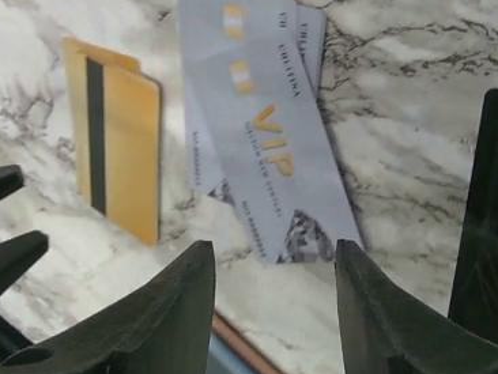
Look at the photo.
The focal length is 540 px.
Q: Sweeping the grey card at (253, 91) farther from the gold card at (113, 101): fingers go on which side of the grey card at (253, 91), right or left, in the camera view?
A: left
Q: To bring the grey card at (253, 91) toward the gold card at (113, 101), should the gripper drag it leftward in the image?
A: yes
